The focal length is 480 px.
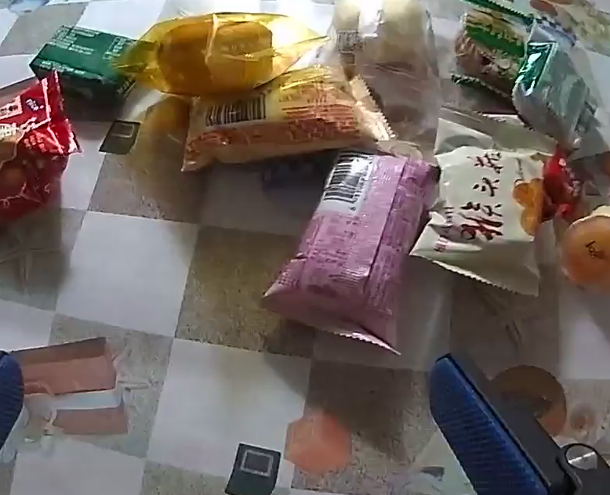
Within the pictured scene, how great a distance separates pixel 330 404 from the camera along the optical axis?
21.8 centimetres

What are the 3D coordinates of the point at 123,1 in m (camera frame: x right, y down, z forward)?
(-0.137, -0.194, 0.323)

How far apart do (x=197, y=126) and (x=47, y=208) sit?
0.341 ft

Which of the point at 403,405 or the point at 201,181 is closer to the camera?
the point at 403,405

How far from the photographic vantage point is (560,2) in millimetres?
339

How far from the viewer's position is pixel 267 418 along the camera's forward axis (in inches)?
8.41

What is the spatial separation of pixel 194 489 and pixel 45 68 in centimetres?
26.6

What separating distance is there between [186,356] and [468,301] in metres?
0.144

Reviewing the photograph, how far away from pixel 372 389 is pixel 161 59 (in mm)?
205

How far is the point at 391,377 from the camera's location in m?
0.224

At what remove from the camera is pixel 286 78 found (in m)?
0.241

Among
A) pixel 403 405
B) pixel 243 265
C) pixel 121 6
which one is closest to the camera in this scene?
pixel 403 405

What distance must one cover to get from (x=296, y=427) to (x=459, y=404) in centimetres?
13.1

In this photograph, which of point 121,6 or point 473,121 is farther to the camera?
point 121,6

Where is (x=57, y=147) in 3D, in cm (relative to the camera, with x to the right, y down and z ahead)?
(-12.7, -5.1, 22.1)

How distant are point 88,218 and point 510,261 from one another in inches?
8.69

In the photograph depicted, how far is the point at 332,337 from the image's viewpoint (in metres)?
0.230

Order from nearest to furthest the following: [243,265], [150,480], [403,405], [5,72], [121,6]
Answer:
[150,480], [403,405], [243,265], [5,72], [121,6]

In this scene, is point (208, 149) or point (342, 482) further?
point (208, 149)

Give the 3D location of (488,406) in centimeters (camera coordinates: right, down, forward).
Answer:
(3.7, 3.2, 8.8)

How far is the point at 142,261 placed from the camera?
24.2 cm

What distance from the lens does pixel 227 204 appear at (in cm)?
25.7

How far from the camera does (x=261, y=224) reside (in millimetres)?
253
